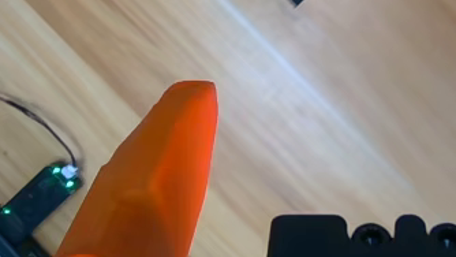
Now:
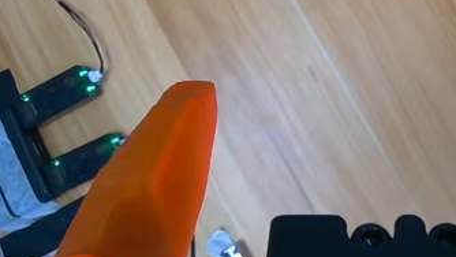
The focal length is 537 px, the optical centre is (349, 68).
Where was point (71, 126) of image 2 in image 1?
[63, 222]
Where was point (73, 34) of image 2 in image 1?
[32, 130]
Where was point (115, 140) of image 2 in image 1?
hidden
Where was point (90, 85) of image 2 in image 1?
[68, 181]
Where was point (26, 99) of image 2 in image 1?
[7, 211]
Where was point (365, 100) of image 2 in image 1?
[363, 126]
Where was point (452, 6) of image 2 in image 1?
out of view
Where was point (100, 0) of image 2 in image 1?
[48, 85]
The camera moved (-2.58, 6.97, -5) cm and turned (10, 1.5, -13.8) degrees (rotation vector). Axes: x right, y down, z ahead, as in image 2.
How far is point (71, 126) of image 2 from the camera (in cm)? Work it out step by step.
In image 1: (63, 222)
Lens distortion: small
Corrected for the turn = (63, 222) rotated by (-10, -1.5, 13.8) degrees = (-15, 250)
Shift in y = 250 - 126 = 124 px
Pixels from centre = 250 - 68 = 182 px
Depth = (focal length * move down - pixels from centre * move ahead) / shift = (537 * 6.97 - 182 * (-5)) / 124 = (3742.89 - (-910)) / 124 = 4652.89 / 124 = 37.5 cm
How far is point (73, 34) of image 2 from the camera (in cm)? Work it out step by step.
In image 1: (32, 130)
Lens distortion: small
Corrected for the turn = (32, 130) rotated by (-10, -1.5, 13.8) degrees = (-12, 145)
Shift in y = 145 - 34 = 111 px
Pixels from centre = 145 - 68 = 77 px
Depth = (focal length * move down - pixels from centre * move ahead) / shift = (537 * 6.97 - 77 * (-5)) / 111 = (3742.89 - (-385)) / 111 = 4127.89 / 111 = 37.2 cm
